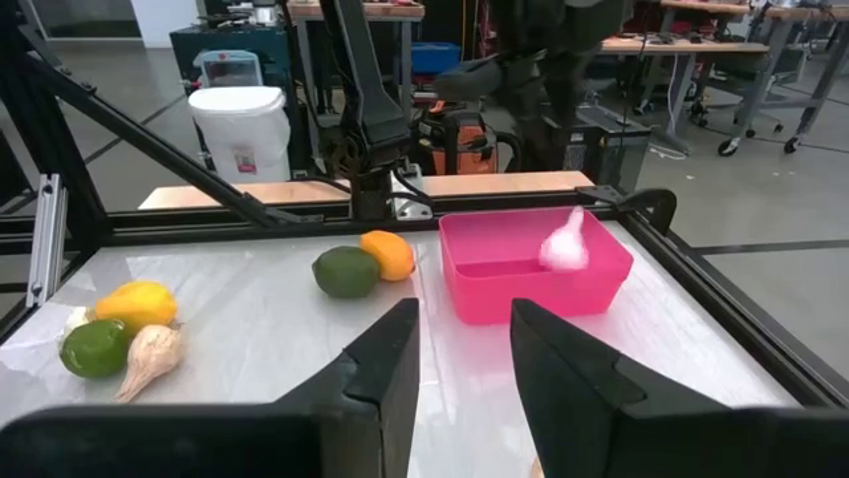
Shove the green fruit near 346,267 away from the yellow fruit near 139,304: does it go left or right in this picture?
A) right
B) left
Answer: A) right
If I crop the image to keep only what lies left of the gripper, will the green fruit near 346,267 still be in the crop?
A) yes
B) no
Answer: A) yes
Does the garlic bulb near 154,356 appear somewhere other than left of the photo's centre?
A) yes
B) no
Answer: B) no
